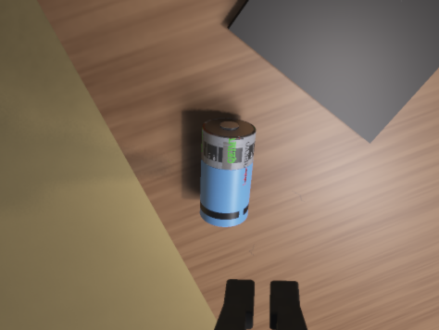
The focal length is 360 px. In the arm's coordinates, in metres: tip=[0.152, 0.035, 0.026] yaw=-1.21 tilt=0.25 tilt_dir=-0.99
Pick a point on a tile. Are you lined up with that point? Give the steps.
Tile: at (358, 49)
Where the gripper would land: (238, 207)
Offset right in the image ~ 0.064 m
Offset up in the image ~ 0.071 m
Image right, in the arm's axes = (cos(yaw), sin(yaw)) = (cos(-1.21), sin(-1.21)) = (0.353, -0.936)
Image up, in the arm's axes = (-sin(yaw), cos(yaw)) = (0.936, 0.353)
Move = offset right * image right + offset up * image up = 0.064 * (0.353, -0.936) + 0.071 * (0.936, 0.353) = (0.089, -0.035) m
Target = tip + move = (0.152, 0.035) + (0.089, -0.035) = (0.241, 0.000) m
Length of the move = sqrt(0.089**2 + (-0.035)**2) = 0.096 m
Lined up (within 0.02 m)? 0.096 >= 0.02, so no
